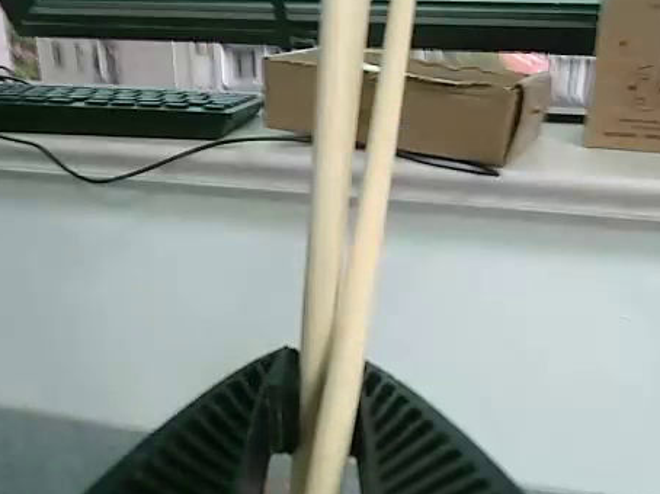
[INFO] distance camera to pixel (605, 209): 16 inches
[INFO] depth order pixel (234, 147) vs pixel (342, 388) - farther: pixel (234, 147)
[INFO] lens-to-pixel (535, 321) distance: 18 inches
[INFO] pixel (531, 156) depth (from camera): 17 inches
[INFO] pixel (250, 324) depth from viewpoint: 21 inches
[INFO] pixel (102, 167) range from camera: 19 inches
